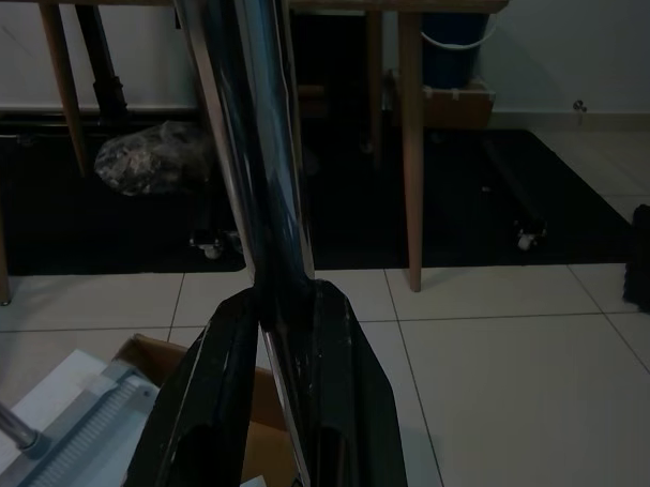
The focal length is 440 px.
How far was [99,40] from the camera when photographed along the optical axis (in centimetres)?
134.7

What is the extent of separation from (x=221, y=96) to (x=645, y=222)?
1.583 meters

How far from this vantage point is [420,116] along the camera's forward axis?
0.868 m

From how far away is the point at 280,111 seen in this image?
0.079 m

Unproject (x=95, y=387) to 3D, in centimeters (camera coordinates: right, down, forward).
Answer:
(-26.0, 16.4, 48.8)

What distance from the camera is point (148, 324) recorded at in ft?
3.156

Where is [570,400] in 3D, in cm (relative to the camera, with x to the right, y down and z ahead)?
(49.1, 31.5, 86.4)

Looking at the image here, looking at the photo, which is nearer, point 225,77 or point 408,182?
point 225,77

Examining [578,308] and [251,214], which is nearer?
[251,214]

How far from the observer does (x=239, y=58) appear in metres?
0.072

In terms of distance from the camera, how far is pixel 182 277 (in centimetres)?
108.2

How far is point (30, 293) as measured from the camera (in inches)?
40.25

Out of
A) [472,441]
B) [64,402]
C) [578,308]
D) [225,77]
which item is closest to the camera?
[225,77]

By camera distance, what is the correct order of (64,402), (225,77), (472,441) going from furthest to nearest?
(472,441) → (64,402) → (225,77)

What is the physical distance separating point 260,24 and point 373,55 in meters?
1.205

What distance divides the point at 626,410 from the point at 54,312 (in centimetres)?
123.4

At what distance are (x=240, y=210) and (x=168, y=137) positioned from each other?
54.60 inches

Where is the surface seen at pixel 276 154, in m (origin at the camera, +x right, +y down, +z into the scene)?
(-0.009, -0.017, 0.082)

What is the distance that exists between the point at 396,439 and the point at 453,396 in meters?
0.877

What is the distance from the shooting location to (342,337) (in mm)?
82

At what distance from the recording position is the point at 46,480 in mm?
442

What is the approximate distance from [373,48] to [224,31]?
47.19 inches

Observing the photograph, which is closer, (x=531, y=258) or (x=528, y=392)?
(x=528, y=392)
